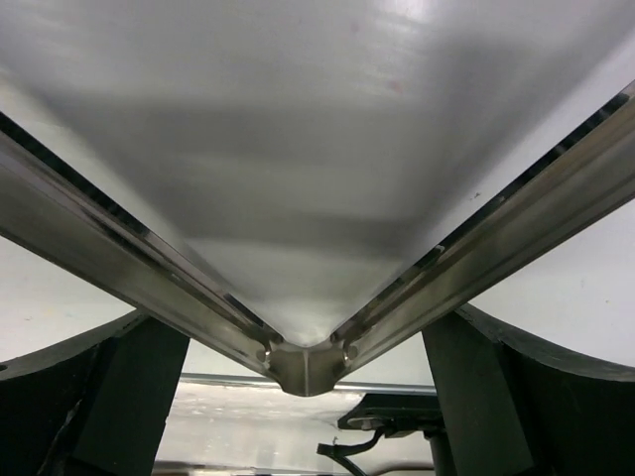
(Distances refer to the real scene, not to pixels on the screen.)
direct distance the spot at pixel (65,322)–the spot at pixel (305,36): 16.1 cm
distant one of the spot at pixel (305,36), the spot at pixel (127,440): the spot at pixel (127,440)
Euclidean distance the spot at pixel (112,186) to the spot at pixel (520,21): 10.1 cm
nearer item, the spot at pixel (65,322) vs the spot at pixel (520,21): the spot at pixel (520,21)
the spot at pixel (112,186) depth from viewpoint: 10.3 cm
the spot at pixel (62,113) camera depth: 8.5 cm
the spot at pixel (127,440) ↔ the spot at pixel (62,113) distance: 8.0 cm
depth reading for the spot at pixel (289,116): 8.8 cm
